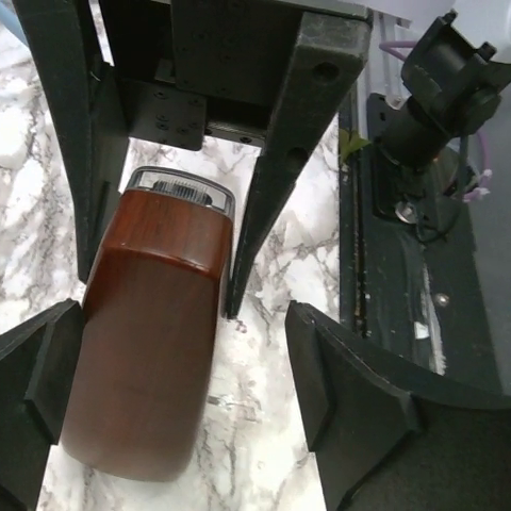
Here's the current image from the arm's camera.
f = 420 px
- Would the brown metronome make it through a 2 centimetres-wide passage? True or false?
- false
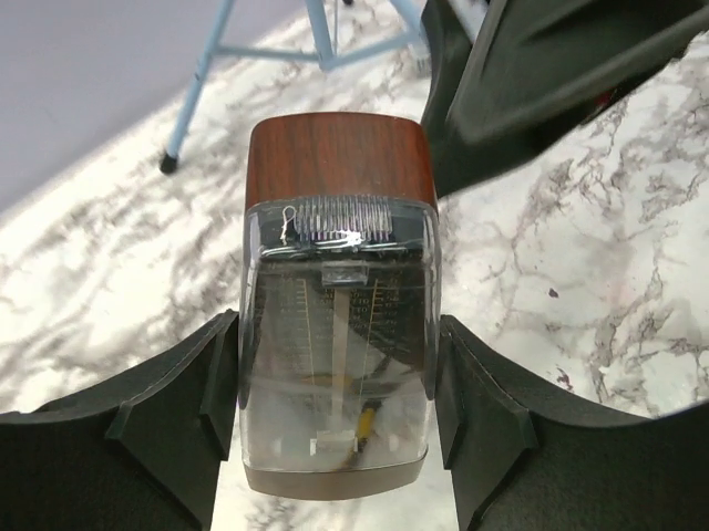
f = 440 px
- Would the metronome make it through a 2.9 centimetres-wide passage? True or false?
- false
